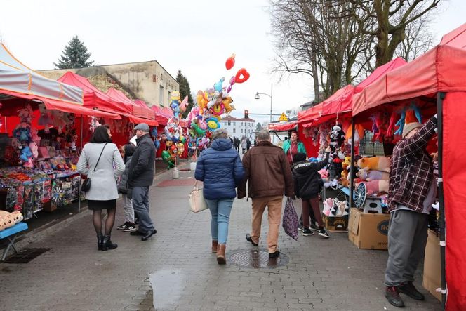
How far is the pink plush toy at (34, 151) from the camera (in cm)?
706.6
